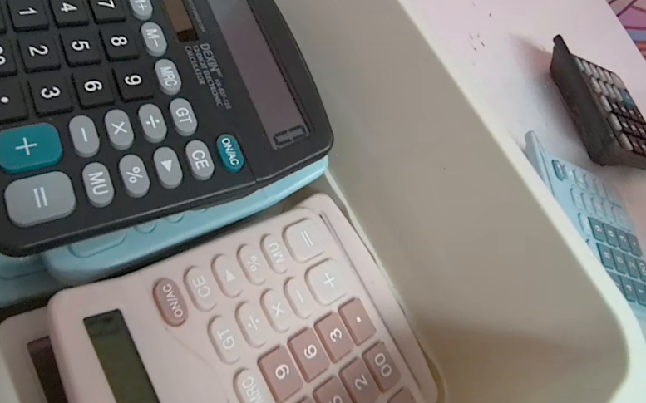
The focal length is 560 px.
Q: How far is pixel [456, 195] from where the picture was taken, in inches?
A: 11
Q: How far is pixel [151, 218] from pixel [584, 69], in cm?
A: 49
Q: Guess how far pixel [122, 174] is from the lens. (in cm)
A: 22
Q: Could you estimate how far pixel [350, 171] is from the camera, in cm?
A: 31
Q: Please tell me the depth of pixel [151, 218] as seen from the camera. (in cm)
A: 23
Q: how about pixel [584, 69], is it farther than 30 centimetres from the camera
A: Yes
